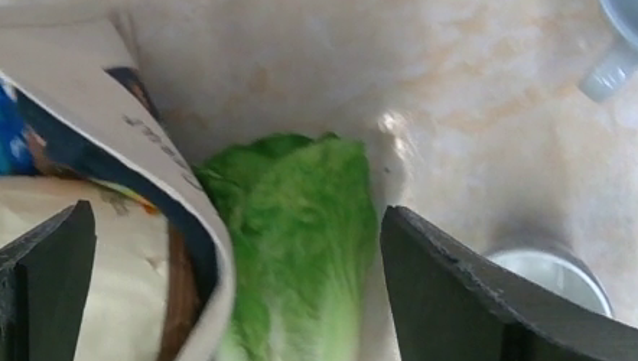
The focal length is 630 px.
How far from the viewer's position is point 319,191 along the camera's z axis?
34.3 centimetres

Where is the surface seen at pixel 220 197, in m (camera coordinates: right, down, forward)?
(-0.056, 0.009, 0.347)

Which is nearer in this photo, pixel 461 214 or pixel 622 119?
pixel 622 119

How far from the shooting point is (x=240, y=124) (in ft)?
1.41

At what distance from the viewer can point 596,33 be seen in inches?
14.10

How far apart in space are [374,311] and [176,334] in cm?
13.7

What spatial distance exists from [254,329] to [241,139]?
14.2 cm

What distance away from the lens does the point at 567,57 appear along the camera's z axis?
36.4 cm

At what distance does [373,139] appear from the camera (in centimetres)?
40.3

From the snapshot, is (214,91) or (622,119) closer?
(622,119)

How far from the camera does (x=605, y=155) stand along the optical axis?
365mm

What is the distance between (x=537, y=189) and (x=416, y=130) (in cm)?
7.7

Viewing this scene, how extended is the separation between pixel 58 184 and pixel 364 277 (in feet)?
0.61

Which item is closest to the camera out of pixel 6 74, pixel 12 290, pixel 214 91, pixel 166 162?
pixel 12 290

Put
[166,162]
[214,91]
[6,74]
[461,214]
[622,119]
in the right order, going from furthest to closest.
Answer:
1. [214,91]
2. [461,214]
3. [622,119]
4. [166,162]
5. [6,74]

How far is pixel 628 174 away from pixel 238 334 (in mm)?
233

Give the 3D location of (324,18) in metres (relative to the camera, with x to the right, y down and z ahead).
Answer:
(0.003, -0.106, 0.403)

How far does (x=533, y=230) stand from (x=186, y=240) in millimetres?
201

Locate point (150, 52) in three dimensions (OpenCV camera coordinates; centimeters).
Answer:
(-12.4, -9.4, 44.4)

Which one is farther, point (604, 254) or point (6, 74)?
point (604, 254)

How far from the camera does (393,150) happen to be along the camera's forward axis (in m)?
0.40

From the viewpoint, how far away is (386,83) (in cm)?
39.6

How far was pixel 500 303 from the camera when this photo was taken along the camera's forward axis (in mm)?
92
